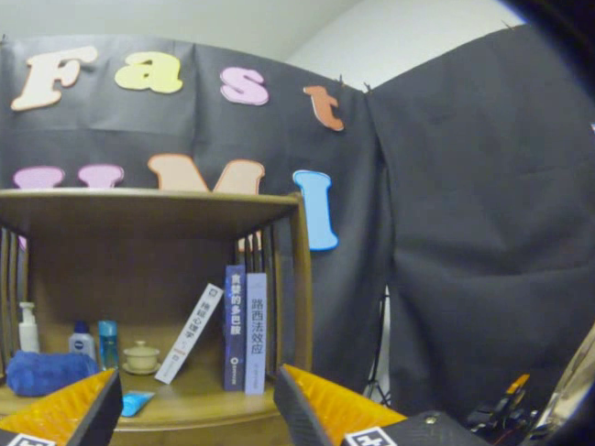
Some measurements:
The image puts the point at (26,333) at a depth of 388mm.
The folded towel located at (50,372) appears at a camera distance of 305mm.
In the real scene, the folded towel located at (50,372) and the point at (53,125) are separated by 797mm, point to point.
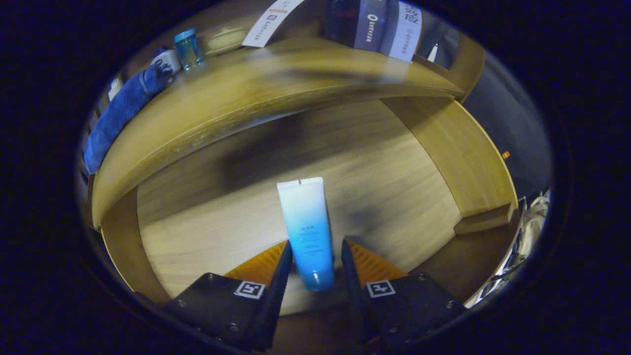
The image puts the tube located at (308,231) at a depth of 127mm.
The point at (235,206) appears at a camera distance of 166mm.
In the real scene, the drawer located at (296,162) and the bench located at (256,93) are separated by 121mm, point to point.
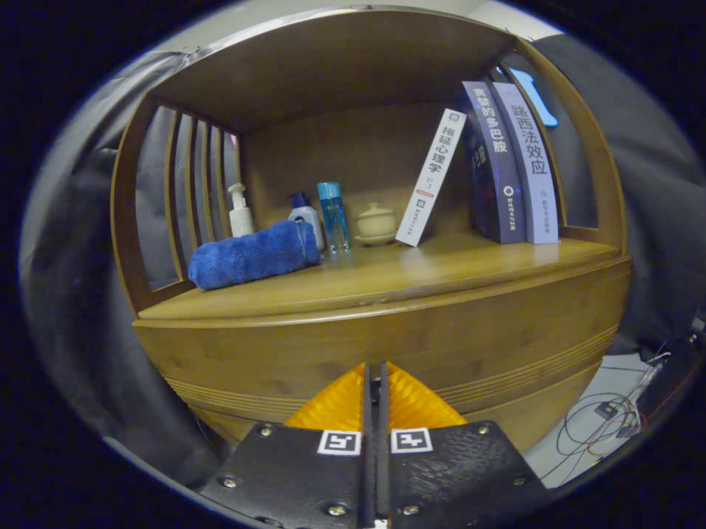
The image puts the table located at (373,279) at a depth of 194mm.
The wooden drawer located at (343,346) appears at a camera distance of 150mm.
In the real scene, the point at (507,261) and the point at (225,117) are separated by 569mm, point to point.
